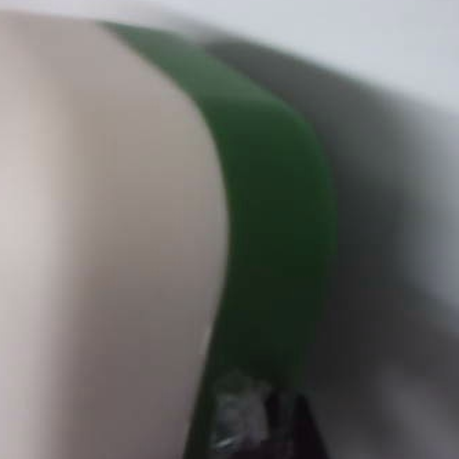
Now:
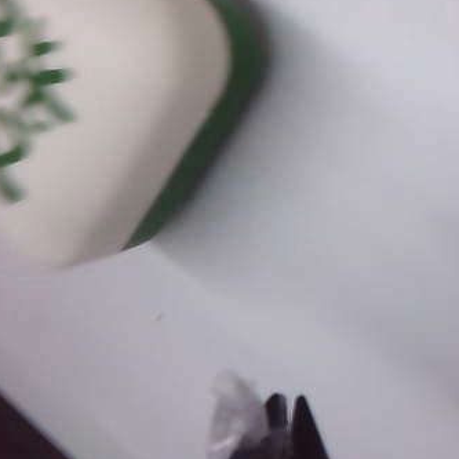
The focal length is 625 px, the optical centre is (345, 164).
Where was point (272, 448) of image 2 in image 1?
on the gripper
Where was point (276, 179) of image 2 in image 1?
hidden
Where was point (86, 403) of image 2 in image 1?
out of view
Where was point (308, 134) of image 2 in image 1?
hidden
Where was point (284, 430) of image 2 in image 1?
on the gripper
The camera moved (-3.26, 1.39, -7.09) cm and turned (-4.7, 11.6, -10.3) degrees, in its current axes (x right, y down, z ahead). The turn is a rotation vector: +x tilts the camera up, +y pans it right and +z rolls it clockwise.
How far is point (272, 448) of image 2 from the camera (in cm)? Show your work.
Same point in image 1: it moves with the camera, so can't triangulate
Depth by eye ≈ 8.4 cm
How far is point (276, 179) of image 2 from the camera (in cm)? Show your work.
Same point in image 1: hidden, so can't triangulate
Depth by eye ≈ 21.7 cm
